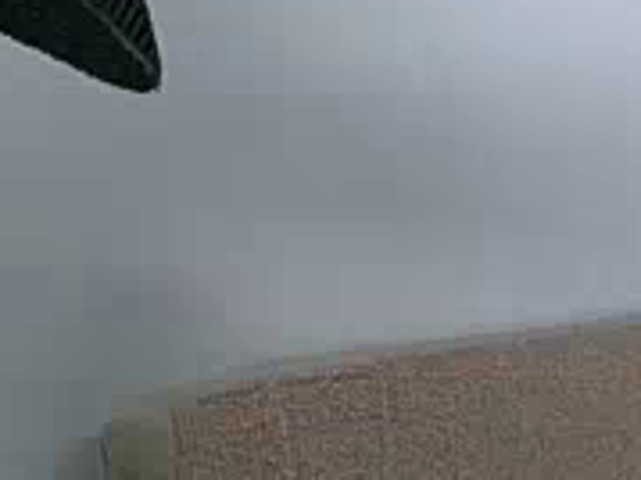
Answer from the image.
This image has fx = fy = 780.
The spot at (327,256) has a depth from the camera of 24 cm.
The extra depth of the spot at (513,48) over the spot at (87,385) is 7 cm.
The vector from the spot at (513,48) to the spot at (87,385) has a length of 18 cm.
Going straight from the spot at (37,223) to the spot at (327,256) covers 8 cm.
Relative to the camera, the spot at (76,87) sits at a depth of 23 cm.
